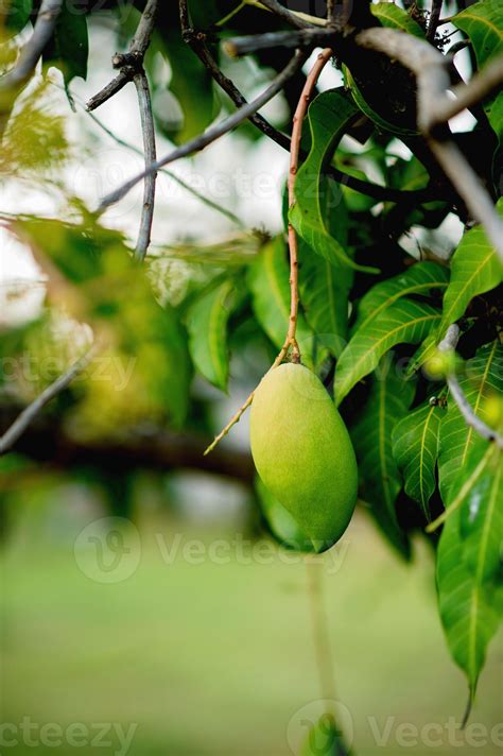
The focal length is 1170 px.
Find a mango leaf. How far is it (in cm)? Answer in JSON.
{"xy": [381, 449], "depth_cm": 80.2}
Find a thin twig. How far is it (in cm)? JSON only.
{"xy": [291, 239], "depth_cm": 70.2}
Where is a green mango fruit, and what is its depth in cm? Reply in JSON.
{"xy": [304, 452], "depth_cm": 67.6}
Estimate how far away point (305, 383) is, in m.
0.690
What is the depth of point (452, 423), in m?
0.689
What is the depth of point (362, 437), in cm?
80.8
